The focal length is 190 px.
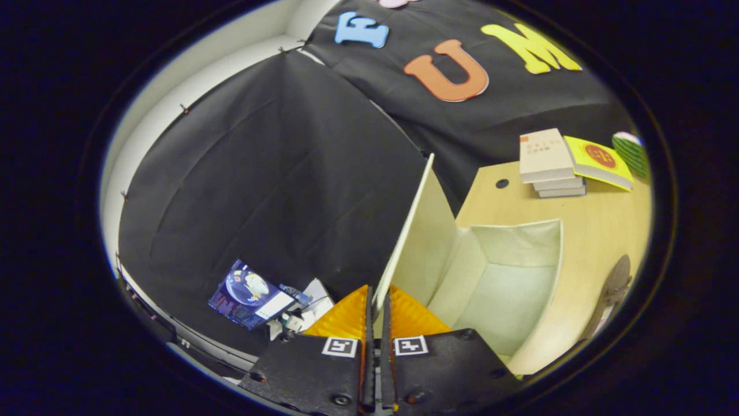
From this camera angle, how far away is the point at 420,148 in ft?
3.171

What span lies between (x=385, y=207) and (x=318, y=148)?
0.465 m

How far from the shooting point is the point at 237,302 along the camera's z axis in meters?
0.563

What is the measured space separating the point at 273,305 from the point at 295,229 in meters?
0.422

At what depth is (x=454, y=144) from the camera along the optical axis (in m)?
0.810

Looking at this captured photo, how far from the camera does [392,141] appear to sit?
0.893m

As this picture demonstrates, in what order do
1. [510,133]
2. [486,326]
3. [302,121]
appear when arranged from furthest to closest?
[302,121] → [510,133] → [486,326]

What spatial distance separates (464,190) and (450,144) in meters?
0.344

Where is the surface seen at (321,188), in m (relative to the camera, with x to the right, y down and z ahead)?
(-0.253, -0.143, 0.836)

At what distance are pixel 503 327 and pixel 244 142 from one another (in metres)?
1.178

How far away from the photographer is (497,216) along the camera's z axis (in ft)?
1.674

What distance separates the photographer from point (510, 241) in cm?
30.6

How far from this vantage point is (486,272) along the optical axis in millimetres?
406

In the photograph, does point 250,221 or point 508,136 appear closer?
point 508,136

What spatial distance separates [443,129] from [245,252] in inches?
45.84

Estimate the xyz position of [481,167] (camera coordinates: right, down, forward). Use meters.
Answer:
(0.521, -0.276, 0.820)

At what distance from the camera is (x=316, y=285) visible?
35.03 inches

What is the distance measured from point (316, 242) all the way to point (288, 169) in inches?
16.52

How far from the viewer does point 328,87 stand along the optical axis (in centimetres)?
72.8

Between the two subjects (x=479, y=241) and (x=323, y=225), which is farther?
(x=323, y=225)

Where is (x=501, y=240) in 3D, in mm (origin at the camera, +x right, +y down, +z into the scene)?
(249, 58, 318)

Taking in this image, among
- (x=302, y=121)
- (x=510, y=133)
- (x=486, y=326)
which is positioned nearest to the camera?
(x=486, y=326)
